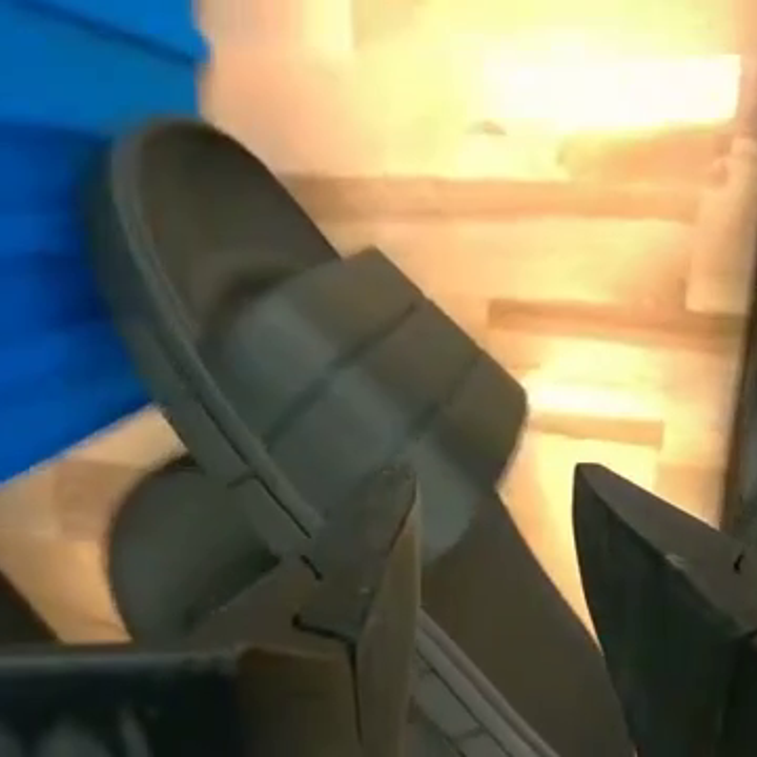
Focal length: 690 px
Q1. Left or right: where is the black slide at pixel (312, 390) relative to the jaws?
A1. Left for the black slide at pixel (312, 390).

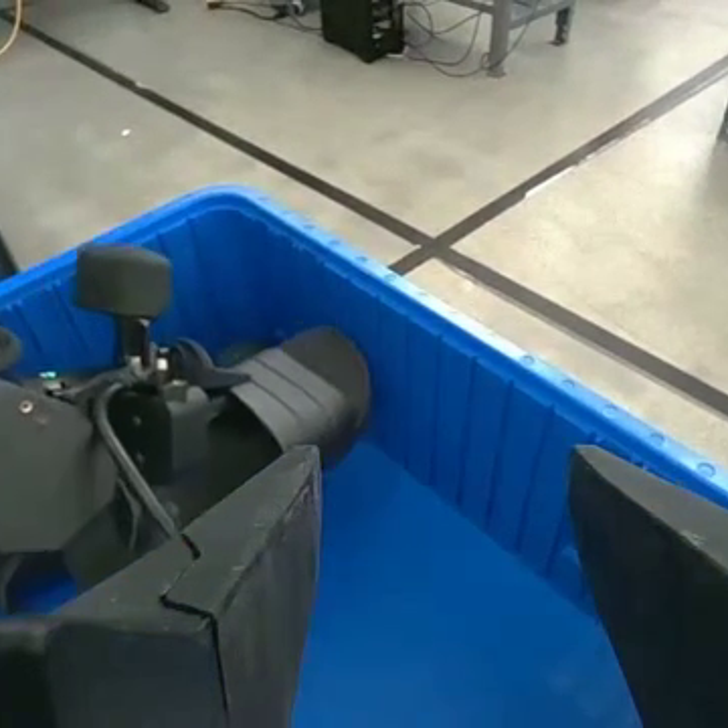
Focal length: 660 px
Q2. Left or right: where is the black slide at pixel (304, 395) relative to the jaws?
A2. Left for the black slide at pixel (304, 395).

